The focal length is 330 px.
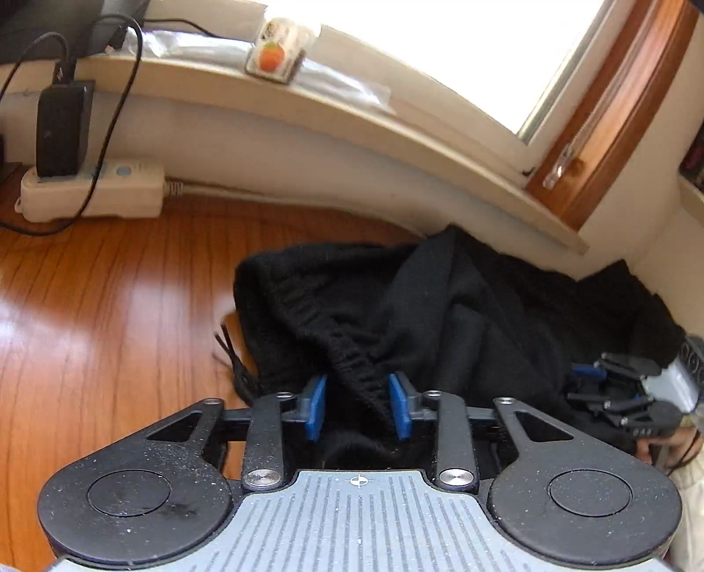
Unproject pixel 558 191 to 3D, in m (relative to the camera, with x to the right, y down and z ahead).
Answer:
(0.356, -0.192, 0.510)

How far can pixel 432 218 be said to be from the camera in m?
0.409

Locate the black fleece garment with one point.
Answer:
(440, 326)

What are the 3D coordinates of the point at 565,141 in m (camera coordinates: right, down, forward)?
(0.375, -0.287, 0.483)

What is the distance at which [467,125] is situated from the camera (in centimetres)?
44.0

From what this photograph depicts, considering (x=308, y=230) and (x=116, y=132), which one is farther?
(x=308, y=230)

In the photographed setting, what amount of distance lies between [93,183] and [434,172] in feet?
0.998

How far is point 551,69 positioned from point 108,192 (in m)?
0.654

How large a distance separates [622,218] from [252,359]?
0.836 meters

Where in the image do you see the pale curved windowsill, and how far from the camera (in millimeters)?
(352,119), 250 millimeters

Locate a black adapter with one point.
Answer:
(62,128)

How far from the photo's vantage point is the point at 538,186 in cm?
54.2

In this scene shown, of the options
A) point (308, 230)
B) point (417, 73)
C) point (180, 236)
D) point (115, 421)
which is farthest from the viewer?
point (417, 73)

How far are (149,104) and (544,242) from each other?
2.031 ft

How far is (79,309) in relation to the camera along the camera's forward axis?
0.432 feet

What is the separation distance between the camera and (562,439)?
0.073 meters

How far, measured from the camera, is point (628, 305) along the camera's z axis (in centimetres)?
66.9

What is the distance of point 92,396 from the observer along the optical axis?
0.109 metres

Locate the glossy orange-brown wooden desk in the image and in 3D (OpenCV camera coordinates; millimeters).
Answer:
[110, 317], at (-138, 12, 141)

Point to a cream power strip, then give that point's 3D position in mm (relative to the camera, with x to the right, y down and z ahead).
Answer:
(97, 194), at (-188, -72, 169)

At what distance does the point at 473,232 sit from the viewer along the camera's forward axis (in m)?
0.457

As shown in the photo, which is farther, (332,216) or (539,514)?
(332,216)
